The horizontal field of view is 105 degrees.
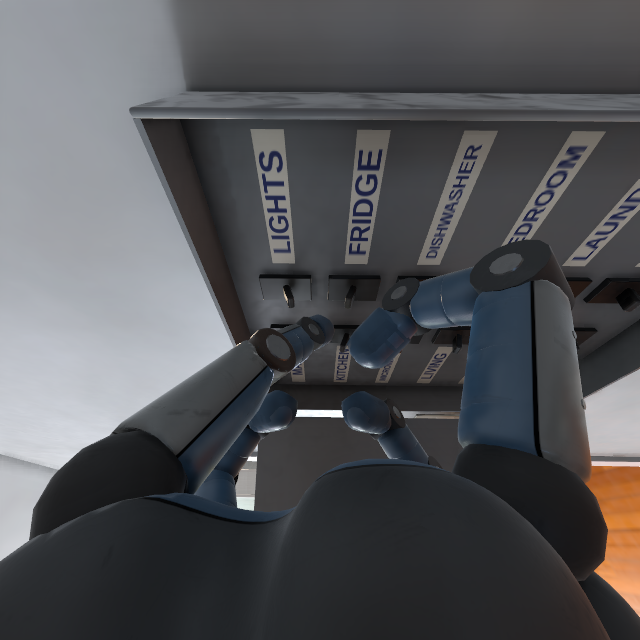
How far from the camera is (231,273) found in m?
0.23

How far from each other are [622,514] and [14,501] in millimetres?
2627

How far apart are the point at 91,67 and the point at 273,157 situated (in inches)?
4.76

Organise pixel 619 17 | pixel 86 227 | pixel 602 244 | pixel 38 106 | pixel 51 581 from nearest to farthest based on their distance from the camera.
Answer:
pixel 51 581 < pixel 619 17 < pixel 38 106 < pixel 602 244 < pixel 86 227

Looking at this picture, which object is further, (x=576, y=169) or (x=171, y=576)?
(x=576, y=169)

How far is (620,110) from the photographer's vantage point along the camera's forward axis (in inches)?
4.26

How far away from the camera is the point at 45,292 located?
28.5 centimetres

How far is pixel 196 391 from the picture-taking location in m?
0.06

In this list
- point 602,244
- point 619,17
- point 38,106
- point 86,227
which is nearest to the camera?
point 619,17

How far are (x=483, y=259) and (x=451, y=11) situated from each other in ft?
0.51

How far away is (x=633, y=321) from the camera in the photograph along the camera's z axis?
10.50 inches

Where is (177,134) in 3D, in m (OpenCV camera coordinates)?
(-0.083, -0.108, 0.141)

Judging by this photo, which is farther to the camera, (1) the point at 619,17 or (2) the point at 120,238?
(2) the point at 120,238

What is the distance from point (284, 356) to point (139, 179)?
20.5cm

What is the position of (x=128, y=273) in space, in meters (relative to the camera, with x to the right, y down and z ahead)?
(-0.208, -0.051, 0.263)

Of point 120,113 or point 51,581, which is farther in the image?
point 120,113

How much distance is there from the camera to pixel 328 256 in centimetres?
21.0

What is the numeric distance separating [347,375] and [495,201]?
0.868 ft

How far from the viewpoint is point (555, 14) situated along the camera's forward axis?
13.1 cm

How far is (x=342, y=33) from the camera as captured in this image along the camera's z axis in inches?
5.39

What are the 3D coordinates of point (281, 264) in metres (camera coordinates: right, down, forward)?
(-0.034, -0.050, 0.217)

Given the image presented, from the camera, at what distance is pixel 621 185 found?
16.6 cm

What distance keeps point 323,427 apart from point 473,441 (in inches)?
12.76
